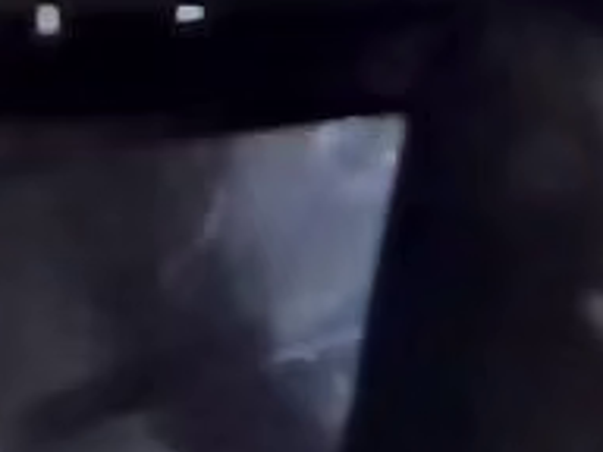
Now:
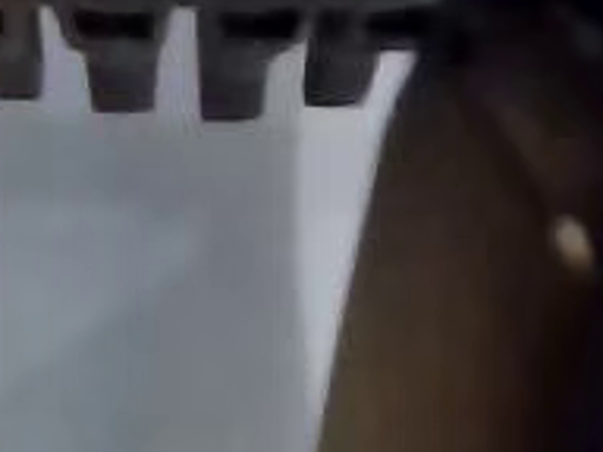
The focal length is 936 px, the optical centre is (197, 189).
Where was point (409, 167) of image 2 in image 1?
on the gripper
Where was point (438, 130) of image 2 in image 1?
on the gripper
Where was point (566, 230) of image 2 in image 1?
on the gripper
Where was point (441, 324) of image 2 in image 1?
on the gripper
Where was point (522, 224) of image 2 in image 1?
on the gripper
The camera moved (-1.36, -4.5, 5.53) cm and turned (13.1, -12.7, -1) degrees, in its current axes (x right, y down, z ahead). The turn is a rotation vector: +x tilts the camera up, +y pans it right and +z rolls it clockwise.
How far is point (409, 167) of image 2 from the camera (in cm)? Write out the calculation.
In image 1: it moves with the camera, so can't triangulate
Depth: about 6.7 cm
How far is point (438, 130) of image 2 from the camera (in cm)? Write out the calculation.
In image 1: it moves with the camera, so can't triangulate
Depth: about 6.3 cm
